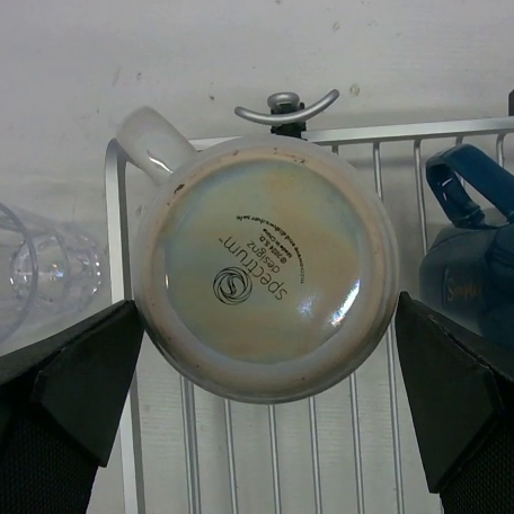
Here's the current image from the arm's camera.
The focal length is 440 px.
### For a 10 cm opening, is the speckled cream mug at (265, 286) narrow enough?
yes

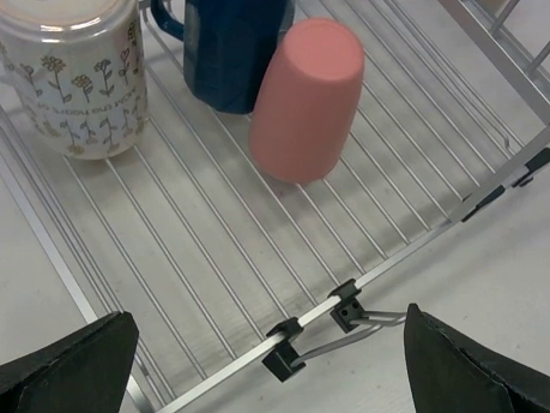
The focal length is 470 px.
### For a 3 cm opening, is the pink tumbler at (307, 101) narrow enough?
no

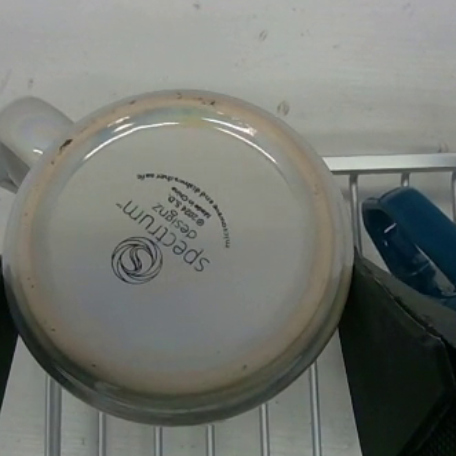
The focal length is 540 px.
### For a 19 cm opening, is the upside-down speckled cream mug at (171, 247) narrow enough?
yes

